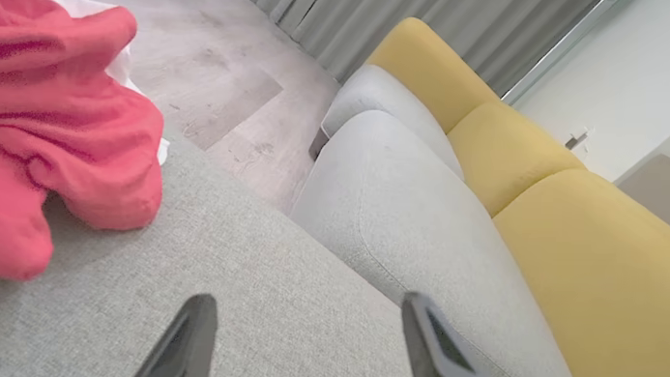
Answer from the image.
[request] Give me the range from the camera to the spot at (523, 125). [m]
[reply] around 2.14m
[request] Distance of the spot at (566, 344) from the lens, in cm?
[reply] around 99cm
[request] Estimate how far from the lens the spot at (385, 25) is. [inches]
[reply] around 140in
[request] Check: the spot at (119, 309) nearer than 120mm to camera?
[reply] no
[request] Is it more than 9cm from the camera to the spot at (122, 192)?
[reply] yes
